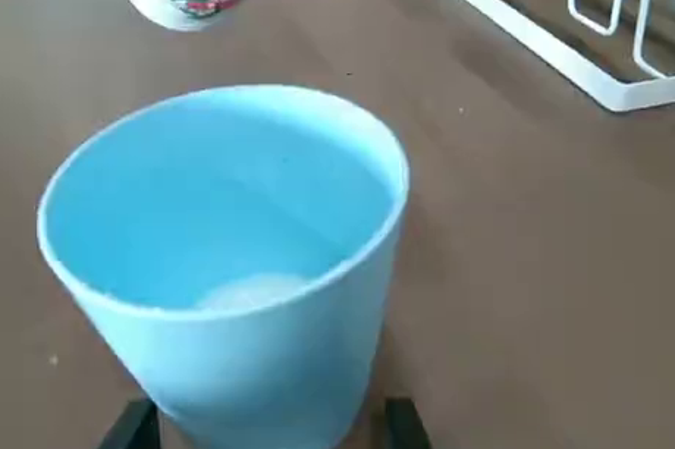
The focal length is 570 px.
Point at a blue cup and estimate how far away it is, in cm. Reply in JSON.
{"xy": [219, 229], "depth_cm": 16.1}
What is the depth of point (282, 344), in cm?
10.1
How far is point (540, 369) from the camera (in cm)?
17.2
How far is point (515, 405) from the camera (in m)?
0.164
